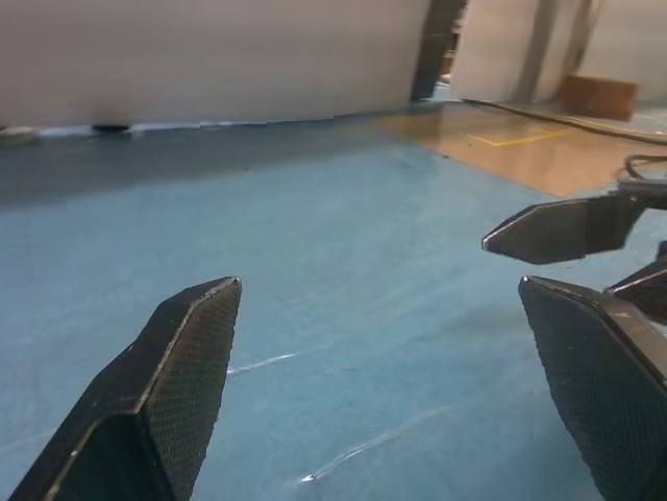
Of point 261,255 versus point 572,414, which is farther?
point 261,255

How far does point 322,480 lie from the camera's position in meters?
0.142

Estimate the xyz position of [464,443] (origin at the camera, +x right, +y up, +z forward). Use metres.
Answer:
(0.050, -0.073, 0.157)

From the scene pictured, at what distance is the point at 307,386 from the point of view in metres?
0.179

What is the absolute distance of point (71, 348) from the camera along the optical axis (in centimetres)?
18.6

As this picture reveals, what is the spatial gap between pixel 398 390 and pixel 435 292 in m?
0.083

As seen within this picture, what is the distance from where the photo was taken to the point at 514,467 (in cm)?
14.9

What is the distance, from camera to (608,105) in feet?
2.719

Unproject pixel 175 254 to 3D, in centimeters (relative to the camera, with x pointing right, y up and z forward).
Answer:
(-10.2, -0.1, 26.4)

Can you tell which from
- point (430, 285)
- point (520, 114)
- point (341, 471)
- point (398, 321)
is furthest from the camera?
point (520, 114)

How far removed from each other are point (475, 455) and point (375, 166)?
0.343 m

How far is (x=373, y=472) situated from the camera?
0.144 m

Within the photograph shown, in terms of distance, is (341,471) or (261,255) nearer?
(341,471)

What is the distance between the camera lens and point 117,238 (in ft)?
0.898

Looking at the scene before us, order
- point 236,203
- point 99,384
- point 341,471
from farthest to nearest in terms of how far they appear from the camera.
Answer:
point 236,203 > point 341,471 > point 99,384

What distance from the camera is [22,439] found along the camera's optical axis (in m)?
0.146

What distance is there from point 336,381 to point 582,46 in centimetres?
101.9

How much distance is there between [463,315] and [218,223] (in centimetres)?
18.4

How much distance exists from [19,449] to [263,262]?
5.97 inches

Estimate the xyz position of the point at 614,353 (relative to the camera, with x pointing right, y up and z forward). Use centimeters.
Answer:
(4.7, -1.7, 6.8)

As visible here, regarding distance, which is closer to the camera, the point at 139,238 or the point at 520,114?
the point at 139,238

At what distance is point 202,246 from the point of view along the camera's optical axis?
27.5cm

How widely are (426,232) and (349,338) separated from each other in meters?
0.140
